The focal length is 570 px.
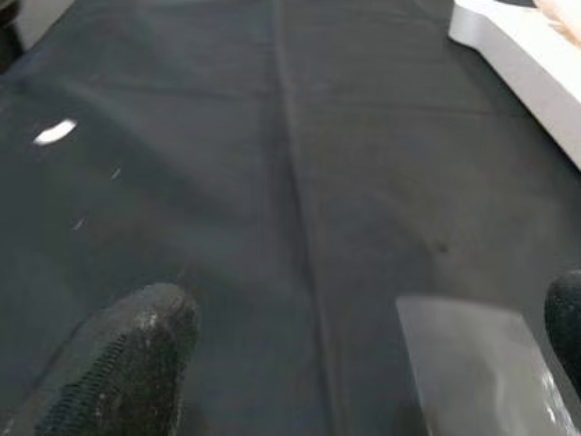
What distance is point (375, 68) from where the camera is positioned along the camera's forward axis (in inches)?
19.13

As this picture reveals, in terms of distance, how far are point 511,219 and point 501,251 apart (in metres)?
0.034

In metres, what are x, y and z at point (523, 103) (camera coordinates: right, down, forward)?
(0.193, -0.095, 0.452)

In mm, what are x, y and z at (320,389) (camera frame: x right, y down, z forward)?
(12, 68, 222)

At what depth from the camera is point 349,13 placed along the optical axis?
1.951 ft

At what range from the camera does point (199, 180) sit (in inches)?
12.54

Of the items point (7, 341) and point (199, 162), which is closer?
point (7, 341)

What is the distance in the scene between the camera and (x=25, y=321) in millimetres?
236

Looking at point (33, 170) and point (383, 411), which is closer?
point (383, 411)

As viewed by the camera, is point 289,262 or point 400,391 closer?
point 400,391

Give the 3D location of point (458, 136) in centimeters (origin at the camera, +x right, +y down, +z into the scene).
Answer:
(12.1, -5.9, 39.8)

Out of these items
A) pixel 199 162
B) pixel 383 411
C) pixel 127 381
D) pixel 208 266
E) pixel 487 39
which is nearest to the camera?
pixel 127 381

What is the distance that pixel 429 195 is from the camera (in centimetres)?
33.4

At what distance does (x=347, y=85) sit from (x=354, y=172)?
0.129 metres

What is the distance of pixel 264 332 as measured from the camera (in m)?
0.242

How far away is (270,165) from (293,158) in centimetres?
1.7

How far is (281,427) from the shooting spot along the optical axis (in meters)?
0.205

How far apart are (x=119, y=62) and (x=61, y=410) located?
1.329 feet

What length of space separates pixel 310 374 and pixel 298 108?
0.225 metres

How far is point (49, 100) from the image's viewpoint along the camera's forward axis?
14.70 inches

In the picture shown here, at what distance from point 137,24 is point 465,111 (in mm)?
292

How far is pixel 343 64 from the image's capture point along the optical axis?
0.482 meters

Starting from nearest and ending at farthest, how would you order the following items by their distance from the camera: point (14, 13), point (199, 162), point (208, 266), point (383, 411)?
point (383, 411), point (208, 266), point (199, 162), point (14, 13)
